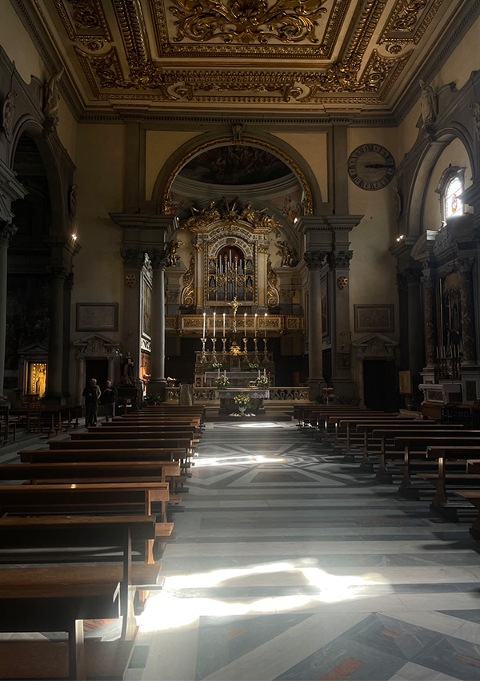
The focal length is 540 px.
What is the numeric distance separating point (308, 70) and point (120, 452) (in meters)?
16.7

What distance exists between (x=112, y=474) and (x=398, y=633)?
242 cm

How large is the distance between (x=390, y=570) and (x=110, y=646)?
91.9 inches

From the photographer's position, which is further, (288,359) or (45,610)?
(288,359)

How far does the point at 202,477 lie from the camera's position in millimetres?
7637

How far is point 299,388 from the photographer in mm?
20594

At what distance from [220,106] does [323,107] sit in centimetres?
384

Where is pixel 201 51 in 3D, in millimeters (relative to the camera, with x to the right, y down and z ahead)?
(-1232, -9156, 17047)

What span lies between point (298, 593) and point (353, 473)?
14.8 feet

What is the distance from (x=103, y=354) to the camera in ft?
62.4

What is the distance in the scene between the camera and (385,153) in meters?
20.1

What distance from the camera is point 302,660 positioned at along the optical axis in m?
2.65

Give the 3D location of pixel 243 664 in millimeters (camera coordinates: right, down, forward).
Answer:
(18, 1577, 2617)

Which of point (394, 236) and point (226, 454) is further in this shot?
point (394, 236)

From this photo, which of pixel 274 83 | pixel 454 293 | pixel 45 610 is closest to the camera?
pixel 45 610

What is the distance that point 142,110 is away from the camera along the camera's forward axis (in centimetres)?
1973

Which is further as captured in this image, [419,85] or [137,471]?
[419,85]

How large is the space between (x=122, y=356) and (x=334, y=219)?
9.12 m

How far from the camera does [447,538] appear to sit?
470 centimetres

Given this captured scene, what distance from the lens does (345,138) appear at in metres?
20.2

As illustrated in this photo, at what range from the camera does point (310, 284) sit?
20.5 meters

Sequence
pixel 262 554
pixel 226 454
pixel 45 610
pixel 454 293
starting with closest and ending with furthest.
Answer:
pixel 45 610, pixel 262 554, pixel 226 454, pixel 454 293

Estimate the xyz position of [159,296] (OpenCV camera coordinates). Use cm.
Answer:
(-306, -169, 2042)
